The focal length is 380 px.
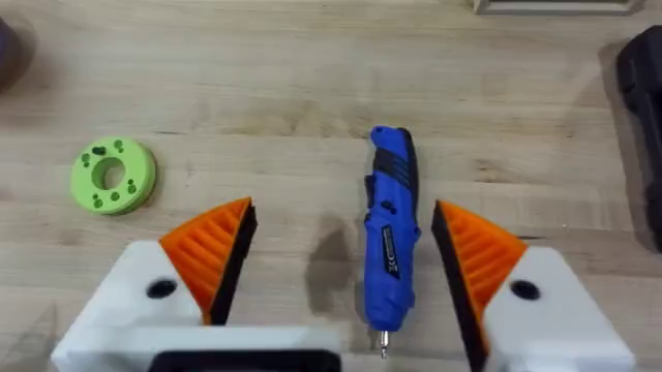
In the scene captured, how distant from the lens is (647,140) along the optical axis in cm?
39.1

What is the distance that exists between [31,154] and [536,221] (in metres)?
0.58

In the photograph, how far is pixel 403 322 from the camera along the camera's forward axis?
0.38m

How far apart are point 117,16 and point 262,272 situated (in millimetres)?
387

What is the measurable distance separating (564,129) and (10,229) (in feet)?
2.08

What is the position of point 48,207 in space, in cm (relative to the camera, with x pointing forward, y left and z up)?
(43.3, 33.0, -3.0)

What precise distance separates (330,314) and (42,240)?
33.3 cm

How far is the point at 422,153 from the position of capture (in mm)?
424

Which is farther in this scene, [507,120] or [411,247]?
[507,120]

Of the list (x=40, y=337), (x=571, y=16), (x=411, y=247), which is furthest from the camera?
(x=571, y=16)

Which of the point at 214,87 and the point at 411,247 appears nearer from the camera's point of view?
the point at 411,247

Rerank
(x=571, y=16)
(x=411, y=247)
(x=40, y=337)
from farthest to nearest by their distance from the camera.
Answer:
(x=571, y=16) > (x=40, y=337) > (x=411, y=247)

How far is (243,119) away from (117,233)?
0.623ft

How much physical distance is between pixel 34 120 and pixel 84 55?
101 millimetres

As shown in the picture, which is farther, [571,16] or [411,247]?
[571,16]

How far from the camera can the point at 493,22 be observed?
0.46 metres

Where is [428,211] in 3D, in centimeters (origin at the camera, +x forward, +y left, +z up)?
(40.8, -10.0, -3.3)

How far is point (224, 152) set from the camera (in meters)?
0.44

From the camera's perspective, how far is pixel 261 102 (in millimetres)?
451

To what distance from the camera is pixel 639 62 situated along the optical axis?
39.3 centimetres

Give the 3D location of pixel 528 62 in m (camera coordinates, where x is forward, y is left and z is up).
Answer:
(0.445, -0.227, 0.140)

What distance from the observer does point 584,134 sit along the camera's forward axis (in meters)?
0.42

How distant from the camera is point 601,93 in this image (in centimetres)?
43.0
